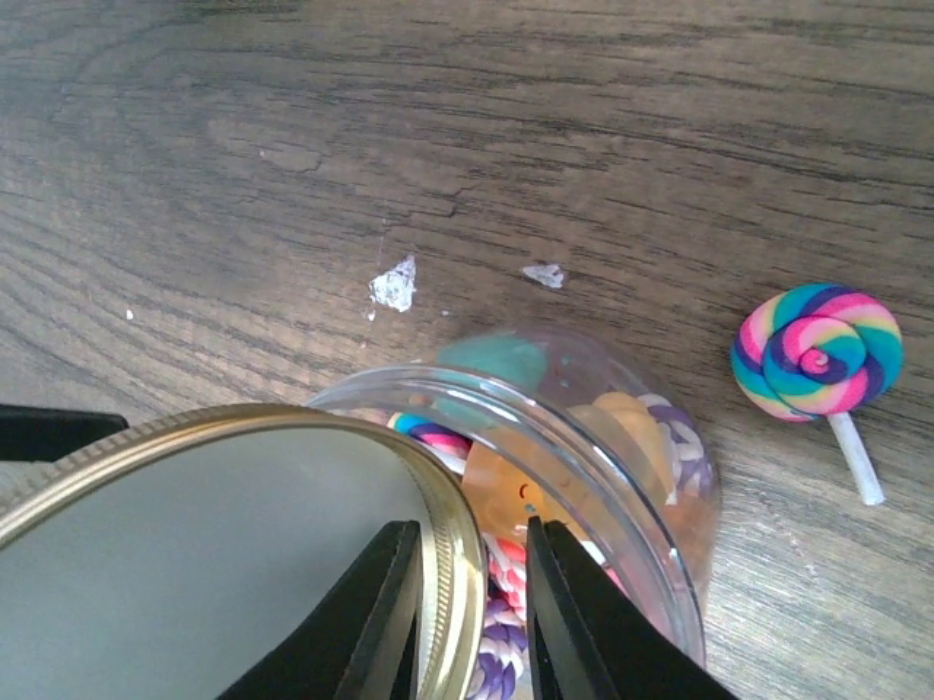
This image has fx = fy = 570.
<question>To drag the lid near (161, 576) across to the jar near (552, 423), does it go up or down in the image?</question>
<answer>Up</answer>
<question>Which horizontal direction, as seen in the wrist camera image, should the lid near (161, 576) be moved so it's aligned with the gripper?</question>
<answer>Right</answer>
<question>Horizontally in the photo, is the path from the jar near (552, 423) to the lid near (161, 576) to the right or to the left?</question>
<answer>Left</answer>
